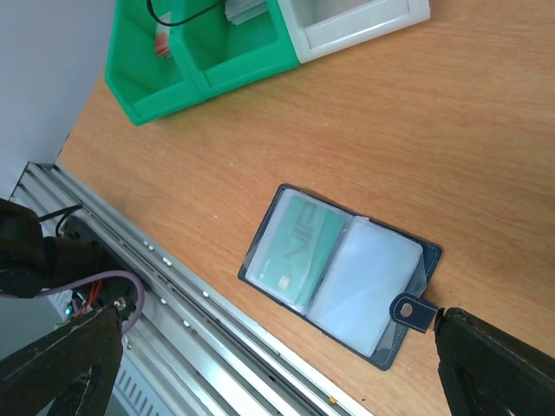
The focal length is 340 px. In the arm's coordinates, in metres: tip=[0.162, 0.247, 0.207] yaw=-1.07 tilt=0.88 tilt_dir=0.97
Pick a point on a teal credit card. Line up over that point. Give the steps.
Teal credit card: pixel (288, 270)
Going straight down, the gripper lands at: (393, 319)
Error right in the picture ~ -0.091 m
Error up in the picture ~ 0.040 m
Picture right, in the arm's axes = (cos(yaw), sin(yaw)) = (cos(-1.07), sin(-1.07)) = (0.480, -0.877)
Picture up, in the arm's axes = (-sin(yaw), cos(yaw)) = (0.877, 0.480)
Move = error right * picture right + error up * picture up = -0.091 * (0.480, -0.877) + 0.040 * (0.877, 0.480) = (-0.009, 0.099) m
New position = tip + move = (0.162, 0.247) + (-0.009, 0.099) = (0.153, 0.346) m
Distance to move = sqrt((-0.009)**2 + 0.099**2) = 0.099 m
Already lined up (within 0.02 m)? 0.099 >= 0.02, so no
